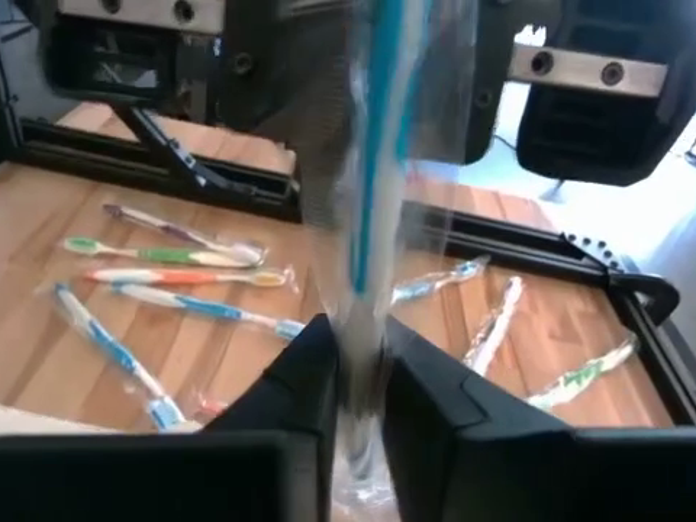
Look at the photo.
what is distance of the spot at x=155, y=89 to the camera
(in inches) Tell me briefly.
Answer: Seen from the camera, the spot at x=155, y=89 lies at a depth of 5 in.
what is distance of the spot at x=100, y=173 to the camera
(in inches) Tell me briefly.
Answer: Seen from the camera, the spot at x=100, y=173 lies at a depth of 21 in.
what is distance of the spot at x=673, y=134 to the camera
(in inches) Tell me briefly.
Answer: Seen from the camera, the spot at x=673, y=134 lies at a depth of 5 in.
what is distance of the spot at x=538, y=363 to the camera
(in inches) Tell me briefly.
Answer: Seen from the camera, the spot at x=538, y=363 lies at a depth of 18 in.
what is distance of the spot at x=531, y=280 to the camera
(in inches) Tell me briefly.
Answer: Seen from the camera, the spot at x=531, y=280 lies at a depth of 22 in.
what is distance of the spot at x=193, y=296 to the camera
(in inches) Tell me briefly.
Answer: Seen from the camera, the spot at x=193, y=296 lies at a depth of 16 in.
